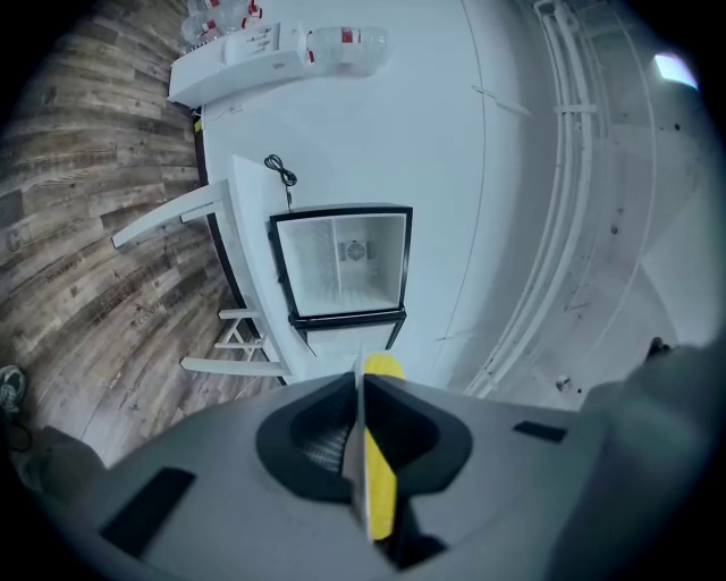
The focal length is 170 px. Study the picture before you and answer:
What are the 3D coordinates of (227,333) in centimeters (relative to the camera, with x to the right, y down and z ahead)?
(-97.5, 30.7, 102.2)

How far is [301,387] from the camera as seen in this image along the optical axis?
80mm

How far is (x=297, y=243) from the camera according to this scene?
2.193ft

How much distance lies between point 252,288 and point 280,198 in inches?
15.66

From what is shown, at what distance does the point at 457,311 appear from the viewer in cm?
168.1

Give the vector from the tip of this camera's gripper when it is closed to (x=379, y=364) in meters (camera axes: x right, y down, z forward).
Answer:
(0.008, 0.020, 0.050)

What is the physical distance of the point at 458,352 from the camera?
209.9cm

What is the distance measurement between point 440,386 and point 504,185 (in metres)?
2.97

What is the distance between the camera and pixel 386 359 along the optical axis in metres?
0.17

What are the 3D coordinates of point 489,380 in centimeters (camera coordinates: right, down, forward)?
(159.5, 114.1, 171.9)

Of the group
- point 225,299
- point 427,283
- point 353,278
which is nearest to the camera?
point 353,278

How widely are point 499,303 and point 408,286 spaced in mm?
1330

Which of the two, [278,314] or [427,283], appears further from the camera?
[427,283]

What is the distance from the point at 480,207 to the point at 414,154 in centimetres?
69.3

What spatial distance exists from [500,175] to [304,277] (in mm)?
1686

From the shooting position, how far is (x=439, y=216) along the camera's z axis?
114.5 cm

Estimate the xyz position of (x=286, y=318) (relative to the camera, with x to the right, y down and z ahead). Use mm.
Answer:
(-291, 106, 612)

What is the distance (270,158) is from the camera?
0.55m

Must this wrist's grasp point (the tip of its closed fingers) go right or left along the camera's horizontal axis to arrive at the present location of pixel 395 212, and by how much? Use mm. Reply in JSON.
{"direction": "right", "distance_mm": 92}

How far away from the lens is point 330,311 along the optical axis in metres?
0.66

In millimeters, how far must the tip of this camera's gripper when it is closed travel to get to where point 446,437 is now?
70

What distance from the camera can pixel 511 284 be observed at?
1.62 metres

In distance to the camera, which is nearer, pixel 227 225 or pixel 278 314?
pixel 278 314

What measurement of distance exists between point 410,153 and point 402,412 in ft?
4.21

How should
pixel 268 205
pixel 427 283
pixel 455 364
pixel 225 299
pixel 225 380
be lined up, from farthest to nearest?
1. pixel 455 364
2. pixel 427 283
3. pixel 225 299
4. pixel 225 380
5. pixel 268 205

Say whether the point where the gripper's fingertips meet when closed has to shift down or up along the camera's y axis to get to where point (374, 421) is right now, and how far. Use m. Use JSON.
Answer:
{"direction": "down", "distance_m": 0.029}

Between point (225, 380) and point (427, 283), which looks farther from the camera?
point (427, 283)
